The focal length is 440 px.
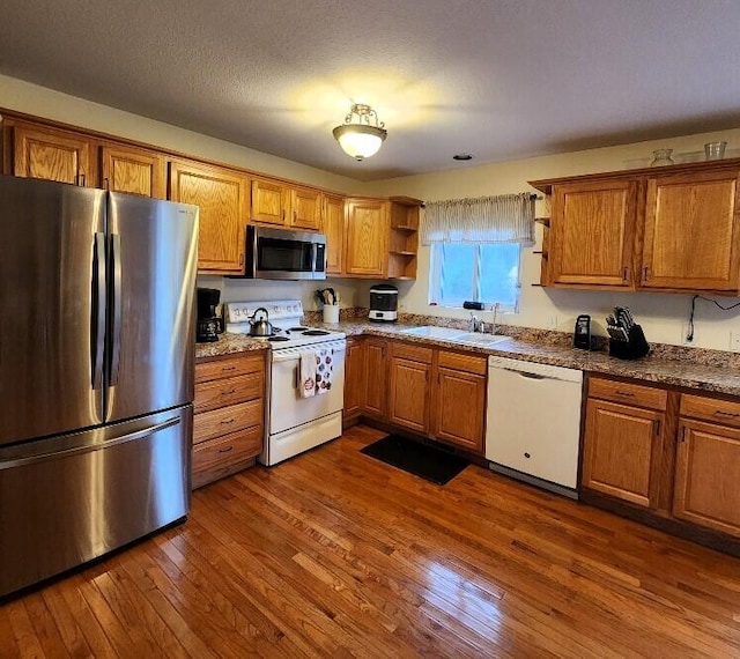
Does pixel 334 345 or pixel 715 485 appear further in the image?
pixel 334 345

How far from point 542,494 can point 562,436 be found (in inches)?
17.0

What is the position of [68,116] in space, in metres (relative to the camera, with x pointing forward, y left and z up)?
(2.66, 1.81, 1.28)

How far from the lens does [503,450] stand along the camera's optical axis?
3.15 metres

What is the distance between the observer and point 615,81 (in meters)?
2.18

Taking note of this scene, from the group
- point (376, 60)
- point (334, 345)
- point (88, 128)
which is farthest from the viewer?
point (334, 345)

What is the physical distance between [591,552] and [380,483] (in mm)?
1291

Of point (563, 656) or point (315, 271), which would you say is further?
point (315, 271)

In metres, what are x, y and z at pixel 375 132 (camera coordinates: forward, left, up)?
(2.42, -0.03, 1.08)

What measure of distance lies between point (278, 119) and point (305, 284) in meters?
1.62

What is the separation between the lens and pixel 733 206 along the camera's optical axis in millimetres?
2506

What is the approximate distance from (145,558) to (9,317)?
50.1 inches

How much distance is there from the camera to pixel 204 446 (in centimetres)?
279

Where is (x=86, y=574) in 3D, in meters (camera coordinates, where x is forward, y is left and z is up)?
(2.04, 1.31, -1.13)

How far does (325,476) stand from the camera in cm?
307

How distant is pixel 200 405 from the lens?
273 centimetres

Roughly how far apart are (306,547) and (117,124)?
112 inches

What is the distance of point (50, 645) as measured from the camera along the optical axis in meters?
1.64

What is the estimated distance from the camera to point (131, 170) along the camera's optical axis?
260cm

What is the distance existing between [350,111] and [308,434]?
2296 mm

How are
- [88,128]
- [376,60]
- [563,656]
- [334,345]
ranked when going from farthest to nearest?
[334,345] > [88,128] > [376,60] > [563,656]

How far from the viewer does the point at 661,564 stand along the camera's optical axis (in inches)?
89.2

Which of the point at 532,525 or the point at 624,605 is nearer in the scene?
the point at 624,605
